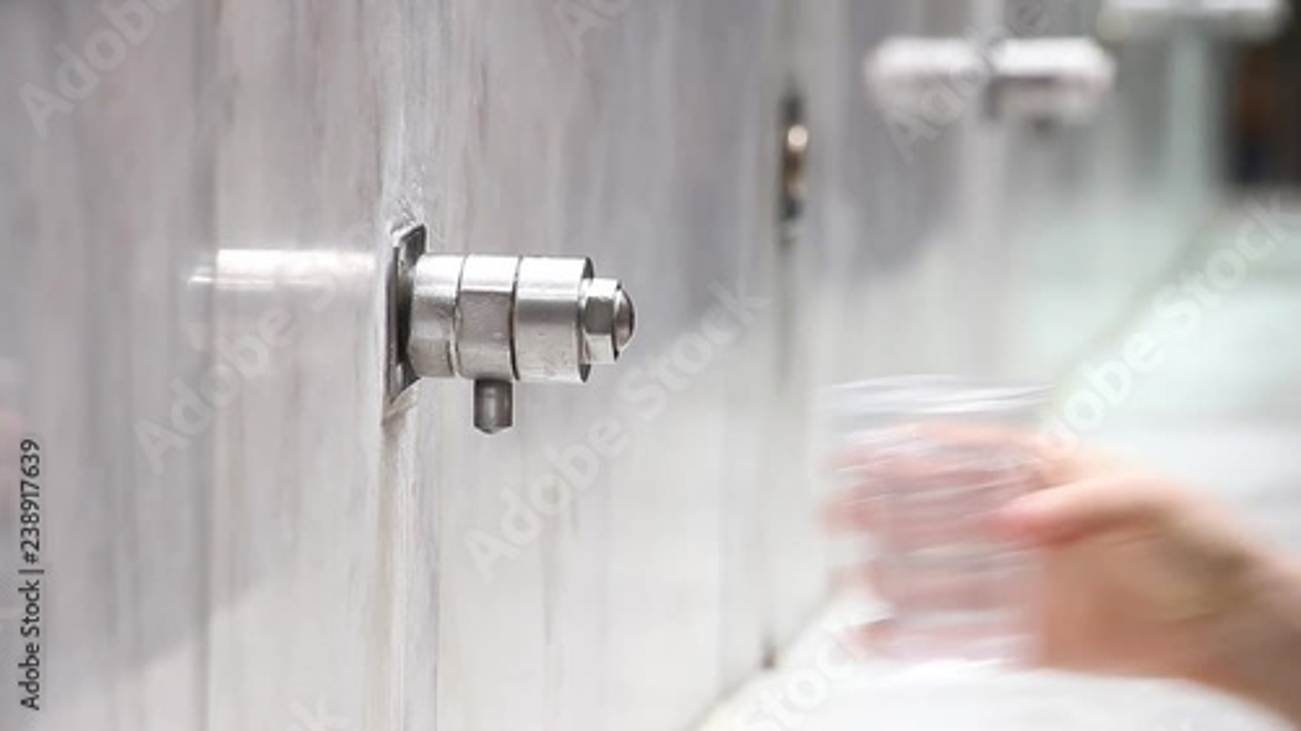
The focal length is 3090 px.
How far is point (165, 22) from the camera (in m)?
0.785
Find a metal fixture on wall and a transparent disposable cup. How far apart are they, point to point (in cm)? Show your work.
Metal fixture on wall: at (500, 323), depth ≈ 94.6 cm
Transparent disposable cup: at (938, 513), depth ≈ 96.9 cm
Offset across the image ≈ 14.8 cm
Depth offset = 96.9 - 94.6 = 2.3 cm
Distance = sqrt(offset across the image^2 + depth offset^2) = sqrt(14.8^2 + 2.3^2) = 15.0 cm
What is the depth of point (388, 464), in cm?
96.8
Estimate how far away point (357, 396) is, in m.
0.928
